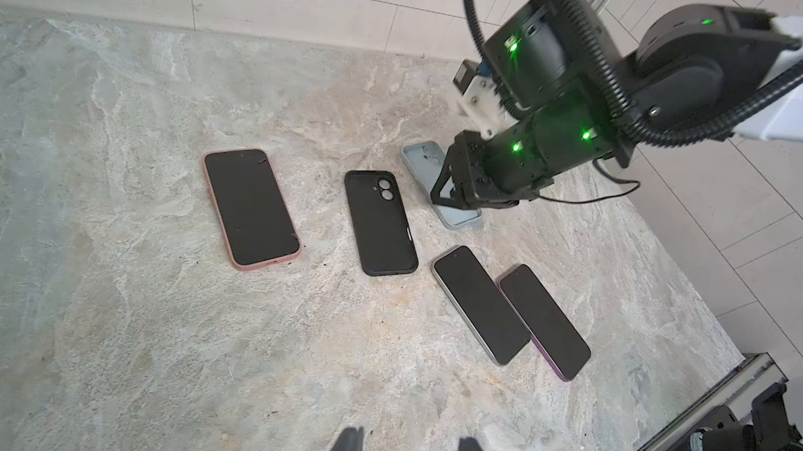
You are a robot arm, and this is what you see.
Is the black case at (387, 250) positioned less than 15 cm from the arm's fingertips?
no
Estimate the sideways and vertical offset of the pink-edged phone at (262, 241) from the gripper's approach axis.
left 15.4 cm, then down 9.0 cm
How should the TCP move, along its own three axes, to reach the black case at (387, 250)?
left 2.0 cm, then down 12.8 cm, then forward 34.0 cm
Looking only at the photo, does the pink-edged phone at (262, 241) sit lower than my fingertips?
no
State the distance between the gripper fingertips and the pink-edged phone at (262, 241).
34.1 cm
